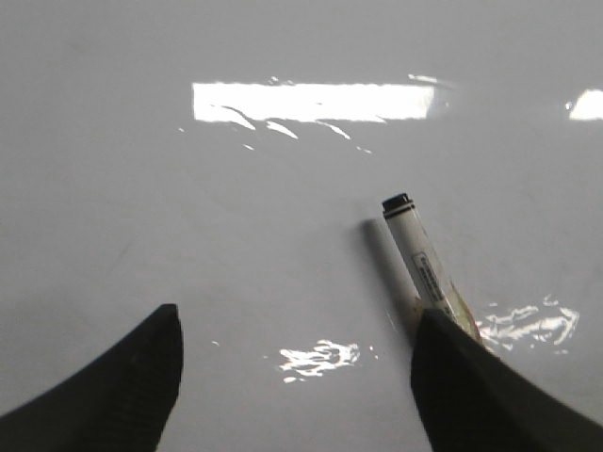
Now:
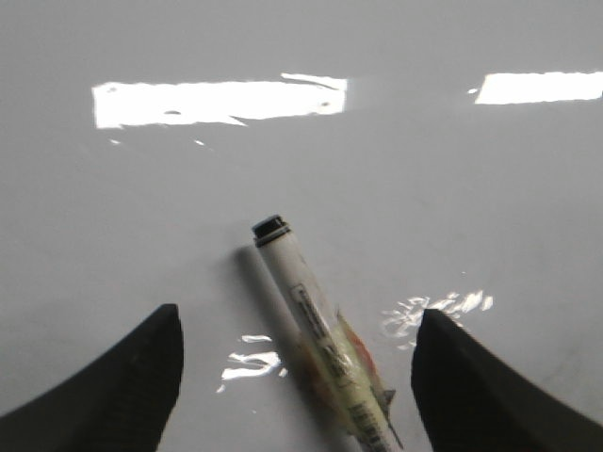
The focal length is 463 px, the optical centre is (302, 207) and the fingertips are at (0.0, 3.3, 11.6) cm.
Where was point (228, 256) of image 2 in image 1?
[357, 226]
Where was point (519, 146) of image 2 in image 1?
out of view
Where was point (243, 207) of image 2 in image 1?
[370, 185]
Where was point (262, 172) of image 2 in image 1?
[389, 158]
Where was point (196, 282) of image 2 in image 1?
[331, 245]
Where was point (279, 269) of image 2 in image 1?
[404, 239]
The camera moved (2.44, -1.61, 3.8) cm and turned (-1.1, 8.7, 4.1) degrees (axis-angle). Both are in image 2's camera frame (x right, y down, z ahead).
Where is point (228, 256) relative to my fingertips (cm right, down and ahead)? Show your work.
Match in image 1: (357, 226)
Lens distortion: small
Without the rotation = (357, 226) rotated by (1.1, -8.7, -4.1) degrees = (287, 216)
Parallax in x = 287 - 228 = 59 px
Pixels from centre = 287 - 302 = -15 px
Depth = (focal length * move right - pixels from centre * move ahead) / parallax = (463 * 2.44 - (-15) * 3.8) / 59 = (1129.72 - (-57)) / 59 = 1186.72 / 59 = 20.1 cm
Right of the camera = (x - centre x) * depth / focal length = (228 - 302) * 20.1 / 463 = -3.2 cm
Down from the camera = (y - centre y) * depth / focal length = (256 - 207) * 20.1 / 463 = 2.1 cm
Offset = (right, down, depth) - fingertips = (-3.2, 2.1, 20.1) - (0.0, 3.3, 11.6) = (-3.2, -1.2, 8.5) cm
Between the fingers? no
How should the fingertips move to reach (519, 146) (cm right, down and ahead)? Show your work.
Match in image 1: out of view, so can't triangulate
Depth ~ 29.6 cm
Right of the camera ~ 13.7 cm
Down from the camera ~ -3.8 cm
Offset = (right, down, depth) - fingertips = (13.7, -3.8, 29.6) - (0.0, 3.3, 11.6) = (13.7, -7.1, 18.0) cm
Between the fingers? no
